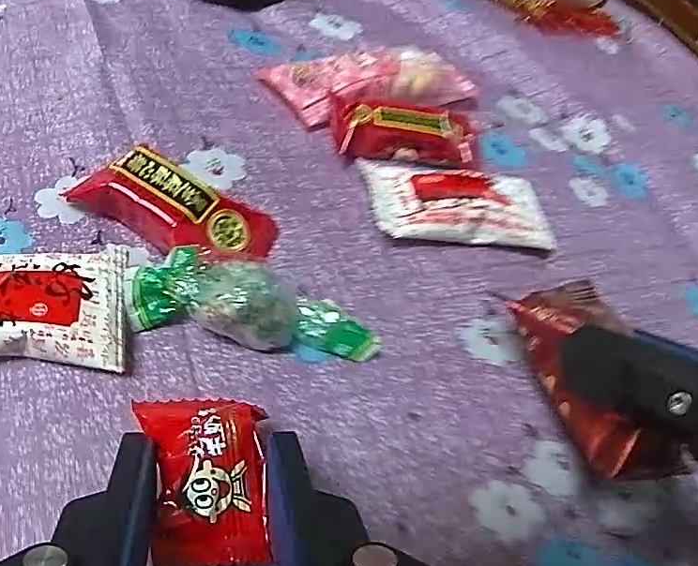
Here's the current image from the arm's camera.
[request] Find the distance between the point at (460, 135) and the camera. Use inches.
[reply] 9.0
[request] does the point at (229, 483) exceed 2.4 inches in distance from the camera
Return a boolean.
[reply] True
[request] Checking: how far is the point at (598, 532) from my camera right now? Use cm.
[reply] 14.9
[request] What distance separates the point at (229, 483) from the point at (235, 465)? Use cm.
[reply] 0.4
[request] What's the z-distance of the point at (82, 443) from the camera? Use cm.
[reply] 12.7
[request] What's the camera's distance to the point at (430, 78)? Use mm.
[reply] 249
